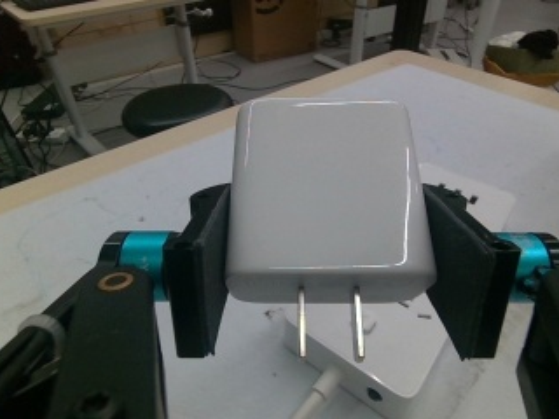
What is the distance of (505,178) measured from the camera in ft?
1.244

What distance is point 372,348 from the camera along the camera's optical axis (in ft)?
0.688

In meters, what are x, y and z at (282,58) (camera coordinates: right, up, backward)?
(0.020, 1.041, -2.607)

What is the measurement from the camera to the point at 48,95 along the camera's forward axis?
6.500 ft

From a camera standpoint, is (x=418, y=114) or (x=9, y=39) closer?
(x=418, y=114)

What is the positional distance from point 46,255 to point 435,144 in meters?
0.406

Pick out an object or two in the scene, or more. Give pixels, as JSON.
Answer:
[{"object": "white charger", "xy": [322, 198]}]

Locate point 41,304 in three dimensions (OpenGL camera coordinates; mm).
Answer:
(-170, -68, -274)

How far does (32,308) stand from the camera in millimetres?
273

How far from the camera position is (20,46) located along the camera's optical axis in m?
2.150

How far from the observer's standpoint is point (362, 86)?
1.850ft

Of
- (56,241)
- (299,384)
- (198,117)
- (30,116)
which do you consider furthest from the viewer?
(30,116)

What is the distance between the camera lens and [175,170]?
1.322 ft

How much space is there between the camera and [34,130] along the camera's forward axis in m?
1.763

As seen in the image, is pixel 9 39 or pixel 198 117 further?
pixel 9 39

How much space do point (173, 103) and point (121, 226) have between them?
80.1cm

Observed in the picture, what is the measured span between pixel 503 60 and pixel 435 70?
1.735 metres

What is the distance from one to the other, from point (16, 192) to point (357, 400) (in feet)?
1.208
